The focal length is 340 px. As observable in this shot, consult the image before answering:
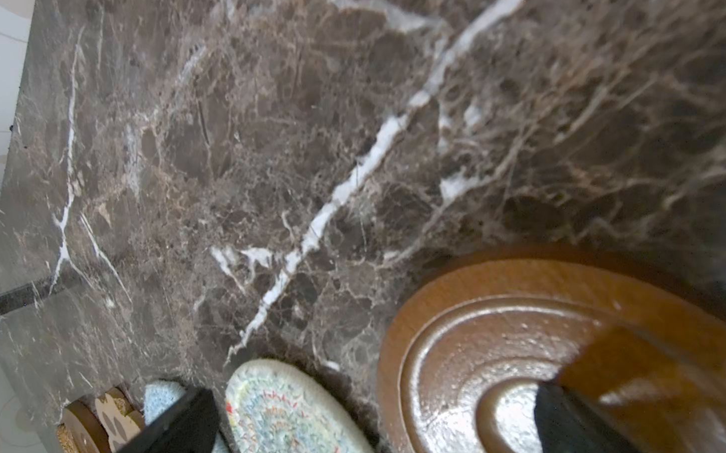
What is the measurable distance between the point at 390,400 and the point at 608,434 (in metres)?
0.07

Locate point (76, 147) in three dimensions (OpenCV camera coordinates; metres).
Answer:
(-0.183, -0.048, 0.222)

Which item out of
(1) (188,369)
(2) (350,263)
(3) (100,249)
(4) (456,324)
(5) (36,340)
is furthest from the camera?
(5) (36,340)

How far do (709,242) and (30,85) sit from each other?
350 millimetres

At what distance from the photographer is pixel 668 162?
6.8 centimetres

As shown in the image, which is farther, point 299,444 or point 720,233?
point 299,444

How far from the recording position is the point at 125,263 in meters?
0.23

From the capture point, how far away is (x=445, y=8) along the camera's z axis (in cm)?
8.3

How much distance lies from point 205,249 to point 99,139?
0.10 metres

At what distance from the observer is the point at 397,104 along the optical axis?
0.10m

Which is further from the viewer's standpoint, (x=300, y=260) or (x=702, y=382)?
(x=300, y=260)

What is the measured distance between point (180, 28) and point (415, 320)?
0.14 metres

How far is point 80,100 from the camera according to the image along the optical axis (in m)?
0.20

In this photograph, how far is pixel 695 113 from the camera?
0.209 feet

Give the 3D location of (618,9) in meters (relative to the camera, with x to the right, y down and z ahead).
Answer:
(0.053, -0.042, 0.065)

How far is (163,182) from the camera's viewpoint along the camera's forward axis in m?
0.18

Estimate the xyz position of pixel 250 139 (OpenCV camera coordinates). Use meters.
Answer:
(-0.044, -0.033, 0.134)

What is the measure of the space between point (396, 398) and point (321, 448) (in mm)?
64

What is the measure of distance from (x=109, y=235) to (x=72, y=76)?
94 millimetres

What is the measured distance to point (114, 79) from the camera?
6.89 inches

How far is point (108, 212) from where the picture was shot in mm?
224

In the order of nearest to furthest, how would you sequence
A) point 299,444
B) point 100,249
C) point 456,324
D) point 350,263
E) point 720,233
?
1. point 720,233
2. point 456,324
3. point 350,263
4. point 299,444
5. point 100,249

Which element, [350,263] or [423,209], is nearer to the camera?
[423,209]
